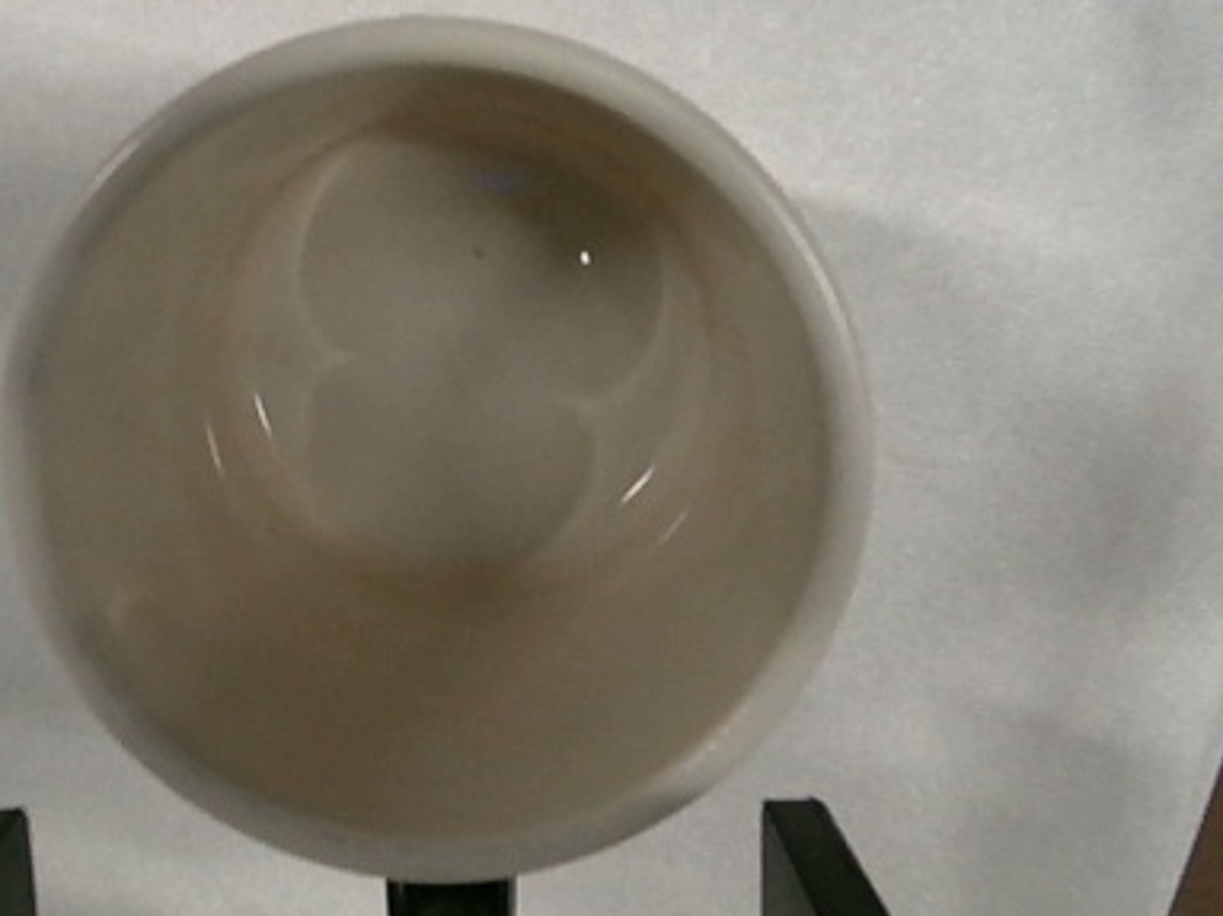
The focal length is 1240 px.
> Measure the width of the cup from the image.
11.9 centimetres
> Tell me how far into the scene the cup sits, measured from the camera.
21.0 centimetres
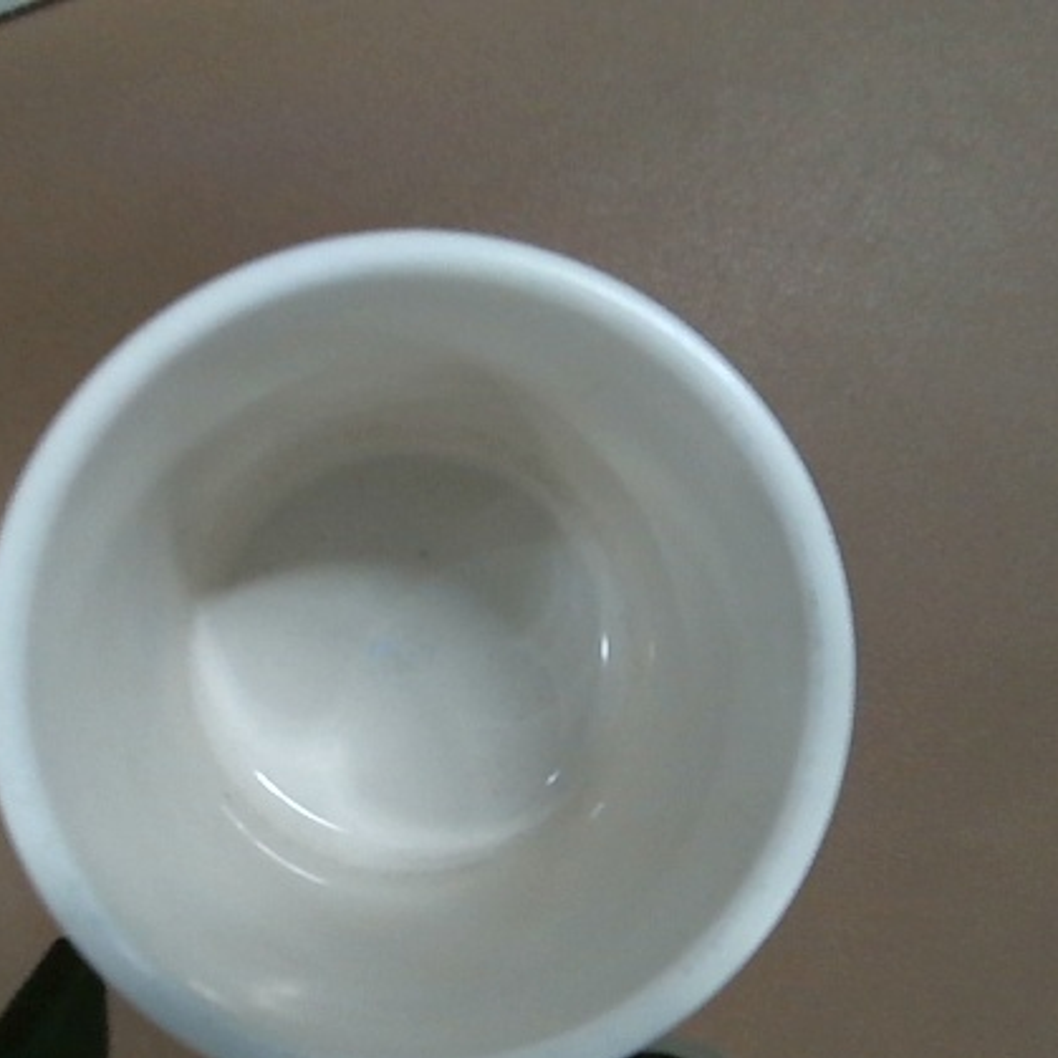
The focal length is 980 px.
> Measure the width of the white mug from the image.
9.7 centimetres
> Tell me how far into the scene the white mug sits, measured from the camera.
17.6 centimetres
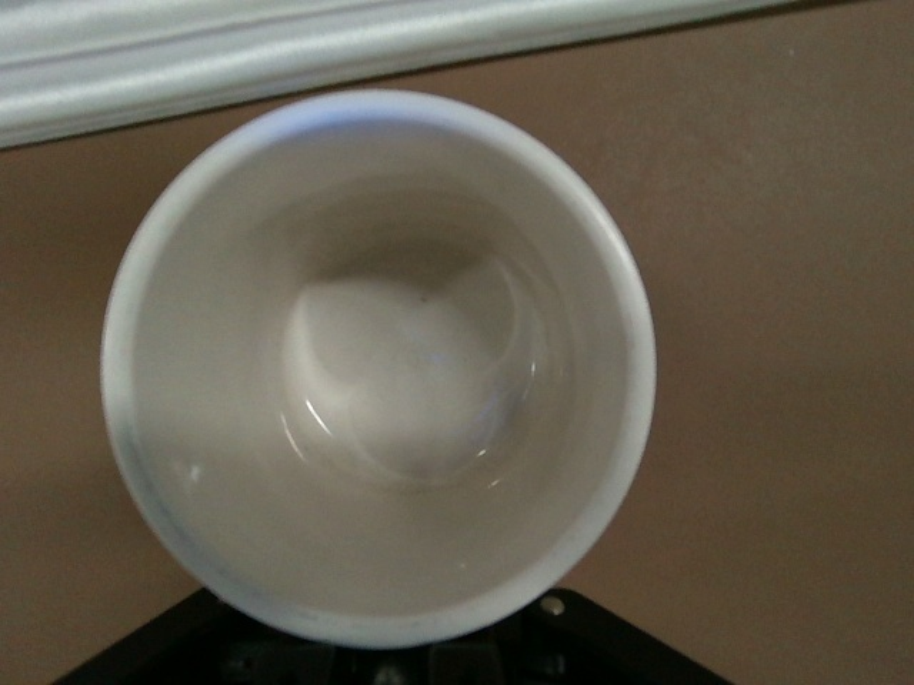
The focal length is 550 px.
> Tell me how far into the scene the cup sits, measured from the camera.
17.0 centimetres
